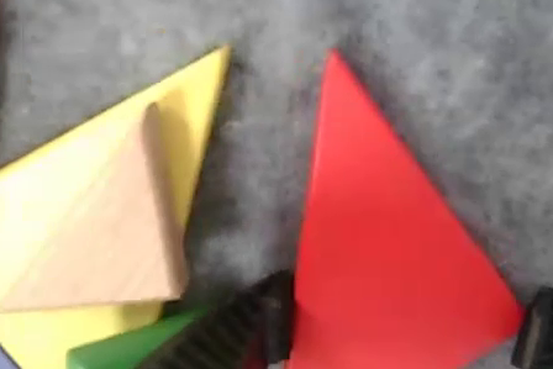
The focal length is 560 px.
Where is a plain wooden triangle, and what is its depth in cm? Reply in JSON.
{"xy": [114, 251], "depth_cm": 10.3}
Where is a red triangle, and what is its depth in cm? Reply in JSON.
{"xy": [401, 300], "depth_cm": 11.3}
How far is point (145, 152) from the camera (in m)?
0.097
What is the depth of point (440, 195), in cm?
10.9
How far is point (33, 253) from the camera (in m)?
0.109
